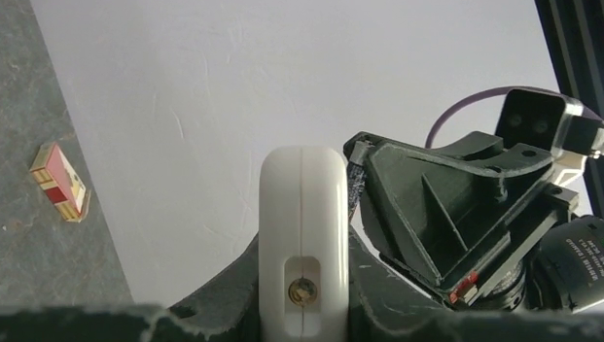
[INFO] the spot at x=68, y=279 depth value: 54.6 centimetres
[INFO] farther-by the spot at x=388, y=47 vs the spot at x=63, y=252: 26.1 centimetres
[INFO] the spot at x=361, y=151 observed depth: 18.3 centimetres
[INFO] how much farther the spot at x=166, y=48 is than the spot at x=20, y=104: 20.5 centimetres
[INFO] range to the spot at x=302, y=141: 80.6 centimetres
[INFO] 3D dist the spot at x=361, y=151 to the spot at x=20, y=104: 56.2 centimetres
